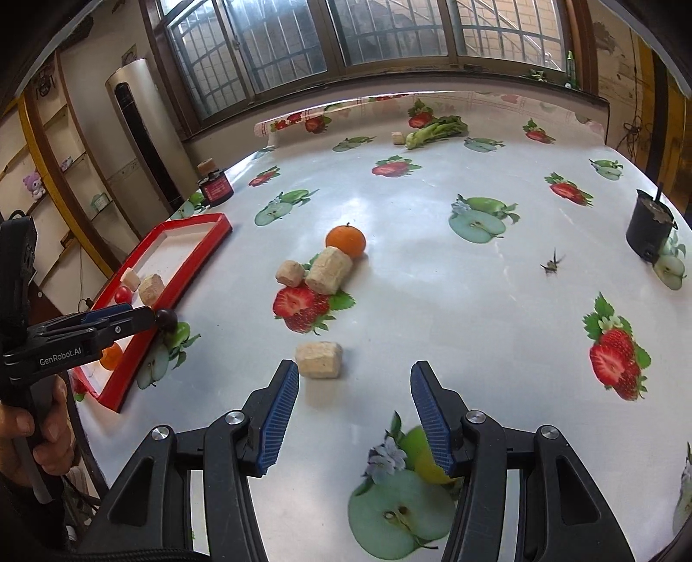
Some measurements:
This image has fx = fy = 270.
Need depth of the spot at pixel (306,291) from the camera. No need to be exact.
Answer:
9 in
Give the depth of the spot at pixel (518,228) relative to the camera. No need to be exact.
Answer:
9 in
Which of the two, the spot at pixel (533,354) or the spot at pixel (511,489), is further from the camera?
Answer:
The spot at pixel (533,354)
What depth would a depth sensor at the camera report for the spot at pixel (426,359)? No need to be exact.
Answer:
7 in
